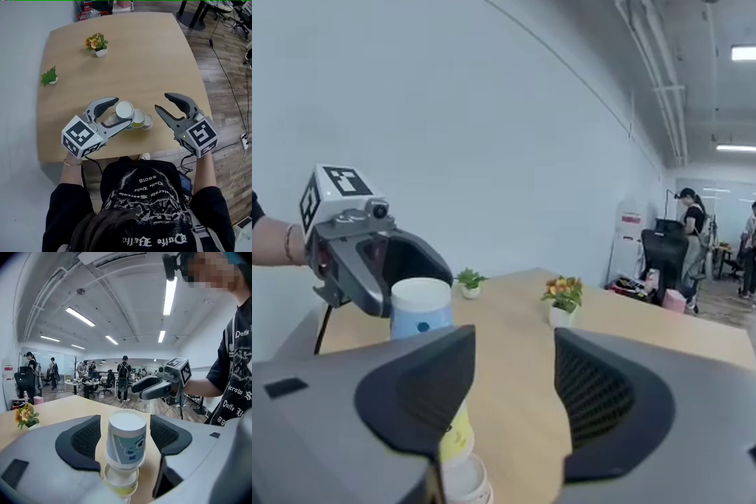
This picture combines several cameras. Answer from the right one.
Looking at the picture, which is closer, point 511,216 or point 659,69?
point 511,216

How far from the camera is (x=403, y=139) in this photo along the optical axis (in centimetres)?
61.4

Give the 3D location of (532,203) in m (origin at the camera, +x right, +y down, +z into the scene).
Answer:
(0.155, -0.269, 1.108)

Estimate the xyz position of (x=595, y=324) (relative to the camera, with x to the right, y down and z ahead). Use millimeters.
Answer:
(285, 235, 600)

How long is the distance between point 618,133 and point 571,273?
1.631 meters

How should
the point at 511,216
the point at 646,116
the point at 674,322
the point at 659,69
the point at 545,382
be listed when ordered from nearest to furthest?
1. the point at 545,382
2. the point at 674,322
3. the point at 511,216
4. the point at 659,69
5. the point at 646,116

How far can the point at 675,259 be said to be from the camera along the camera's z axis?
153.1 centimetres

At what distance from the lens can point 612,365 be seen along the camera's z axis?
68 mm

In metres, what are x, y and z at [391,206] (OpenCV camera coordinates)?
(-0.390, -0.150, 0.649)

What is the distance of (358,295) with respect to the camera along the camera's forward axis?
0.152m

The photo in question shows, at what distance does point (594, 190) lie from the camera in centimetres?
158.5

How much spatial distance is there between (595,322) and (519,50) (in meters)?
1.365

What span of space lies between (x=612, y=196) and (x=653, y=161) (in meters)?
2.340

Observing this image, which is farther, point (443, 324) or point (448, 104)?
point (448, 104)

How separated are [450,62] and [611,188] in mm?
1817

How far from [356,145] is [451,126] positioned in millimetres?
368

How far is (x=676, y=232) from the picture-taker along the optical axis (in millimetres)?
1520

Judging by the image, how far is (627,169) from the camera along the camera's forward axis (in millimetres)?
2135

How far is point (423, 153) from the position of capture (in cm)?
67.4

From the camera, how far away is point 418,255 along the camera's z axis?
0.230 m

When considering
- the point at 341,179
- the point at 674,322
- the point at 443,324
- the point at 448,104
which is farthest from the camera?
the point at 448,104

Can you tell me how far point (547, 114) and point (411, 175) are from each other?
90.8cm

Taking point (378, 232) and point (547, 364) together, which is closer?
point (378, 232)
